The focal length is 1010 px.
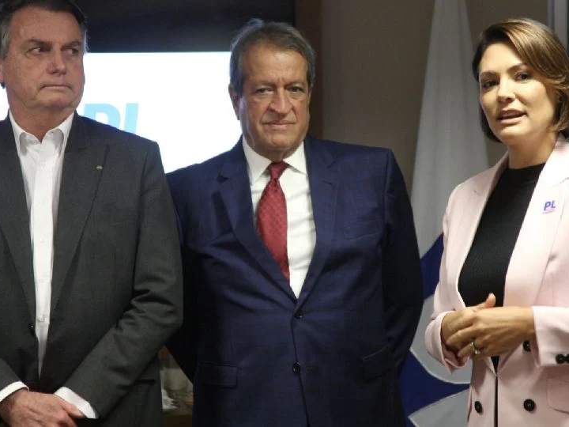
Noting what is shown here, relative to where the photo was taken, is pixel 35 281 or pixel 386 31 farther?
pixel 386 31

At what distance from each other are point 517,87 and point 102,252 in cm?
110

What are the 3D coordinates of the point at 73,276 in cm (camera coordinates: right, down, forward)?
(-53, 16, 253)

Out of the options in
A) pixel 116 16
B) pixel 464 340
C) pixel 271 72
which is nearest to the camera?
pixel 464 340

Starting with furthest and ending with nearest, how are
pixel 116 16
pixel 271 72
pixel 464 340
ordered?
pixel 116 16 > pixel 271 72 > pixel 464 340

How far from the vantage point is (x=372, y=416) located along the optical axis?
2.68m

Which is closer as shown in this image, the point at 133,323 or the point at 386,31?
the point at 133,323

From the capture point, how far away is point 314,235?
8.95ft

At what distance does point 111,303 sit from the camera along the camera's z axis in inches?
101

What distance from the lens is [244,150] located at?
2890 millimetres

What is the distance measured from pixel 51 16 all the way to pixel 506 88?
118 centimetres

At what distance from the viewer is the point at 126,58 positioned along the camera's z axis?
4.32 meters

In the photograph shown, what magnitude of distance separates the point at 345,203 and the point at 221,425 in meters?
0.68

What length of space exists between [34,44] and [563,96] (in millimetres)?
1341

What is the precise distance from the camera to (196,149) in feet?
14.2

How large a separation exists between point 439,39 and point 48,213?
88.8 inches

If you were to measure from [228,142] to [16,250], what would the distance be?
193 centimetres

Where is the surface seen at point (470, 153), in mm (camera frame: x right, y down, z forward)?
(790, -257, 4300)

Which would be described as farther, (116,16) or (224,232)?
(116,16)

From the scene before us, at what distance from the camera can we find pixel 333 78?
4.54 m

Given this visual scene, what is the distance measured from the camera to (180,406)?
422 cm

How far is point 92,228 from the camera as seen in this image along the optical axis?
2.56 metres

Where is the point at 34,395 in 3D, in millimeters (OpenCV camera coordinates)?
(-602, 438, 2433)
